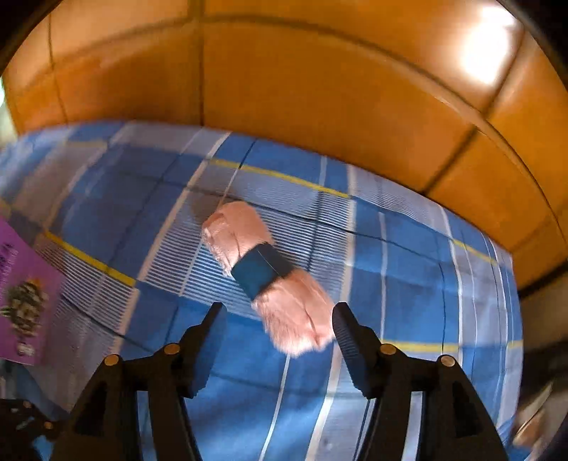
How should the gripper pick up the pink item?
Close gently around its dark middle band, then lift.
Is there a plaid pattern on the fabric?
Yes, it's plaid.
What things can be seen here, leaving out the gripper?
A pink item with a dark band, blue plaid fabric, a brown padded surface and a purple item at the left edge.
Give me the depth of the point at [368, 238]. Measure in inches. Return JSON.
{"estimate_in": 8.6}
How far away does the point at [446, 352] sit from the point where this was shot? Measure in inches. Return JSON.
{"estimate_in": 6.7}
